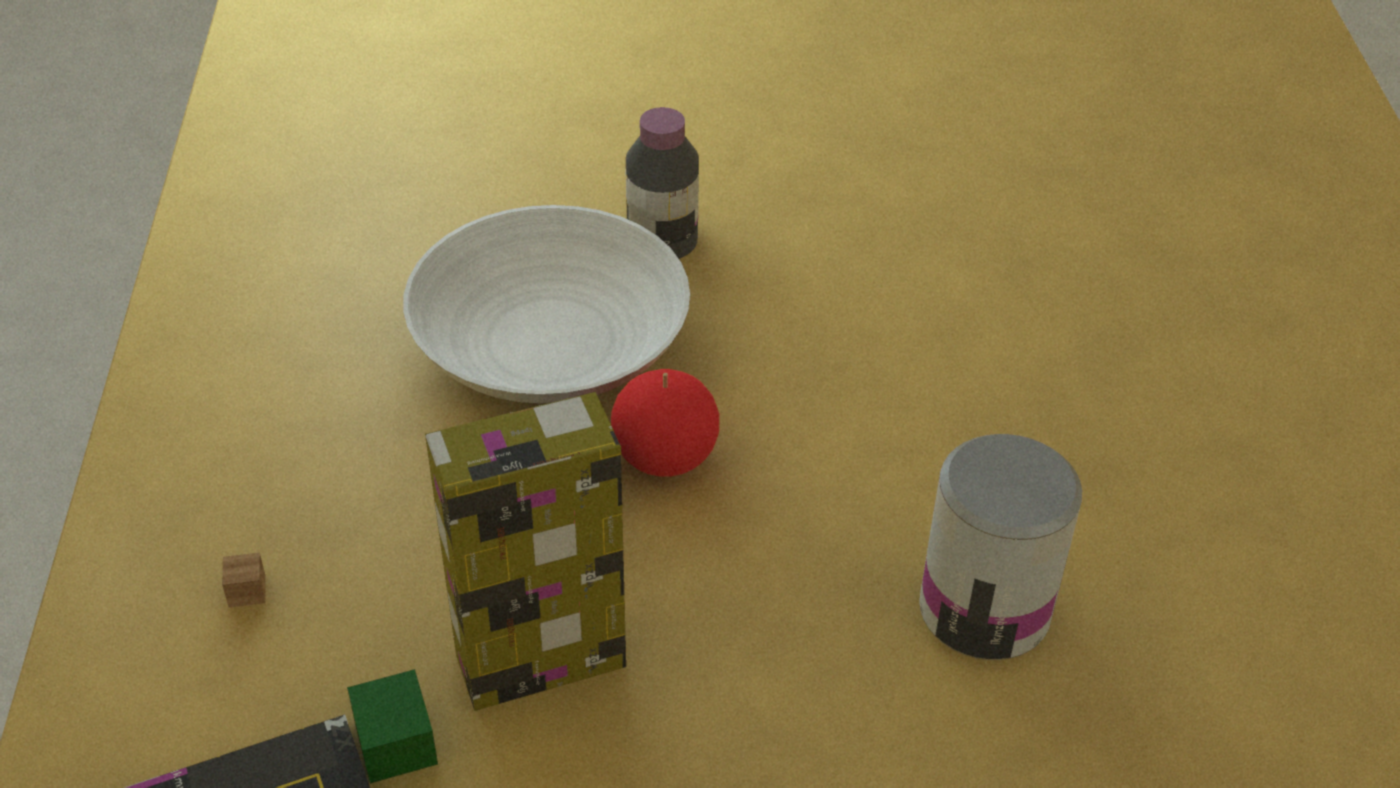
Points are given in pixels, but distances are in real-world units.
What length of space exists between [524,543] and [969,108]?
636 mm

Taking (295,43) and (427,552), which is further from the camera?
(295,43)

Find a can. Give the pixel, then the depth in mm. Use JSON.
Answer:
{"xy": [998, 545], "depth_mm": 873}

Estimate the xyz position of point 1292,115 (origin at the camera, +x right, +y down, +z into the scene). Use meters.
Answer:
(0.456, -0.214, 1.318)

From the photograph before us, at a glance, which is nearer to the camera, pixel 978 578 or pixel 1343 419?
pixel 978 578

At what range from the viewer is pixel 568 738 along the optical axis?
903 mm

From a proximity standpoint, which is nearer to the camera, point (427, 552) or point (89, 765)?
point (89, 765)

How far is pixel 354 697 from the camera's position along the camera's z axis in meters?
0.88

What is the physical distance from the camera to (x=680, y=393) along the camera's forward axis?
1005 millimetres

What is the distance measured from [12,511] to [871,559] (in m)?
1.25

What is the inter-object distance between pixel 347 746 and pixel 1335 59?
960 mm

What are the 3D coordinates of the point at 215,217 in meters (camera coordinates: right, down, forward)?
(-0.343, -0.125, 1.210)

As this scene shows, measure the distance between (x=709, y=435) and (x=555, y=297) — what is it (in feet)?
0.63

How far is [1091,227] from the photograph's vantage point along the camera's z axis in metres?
1.22

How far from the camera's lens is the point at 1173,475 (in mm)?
1045

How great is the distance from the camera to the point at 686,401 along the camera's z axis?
100.3 centimetres

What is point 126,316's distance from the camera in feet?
3.72

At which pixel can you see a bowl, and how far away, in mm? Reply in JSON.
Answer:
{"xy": [546, 302], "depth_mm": 1144}

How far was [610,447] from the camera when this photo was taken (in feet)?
2.67
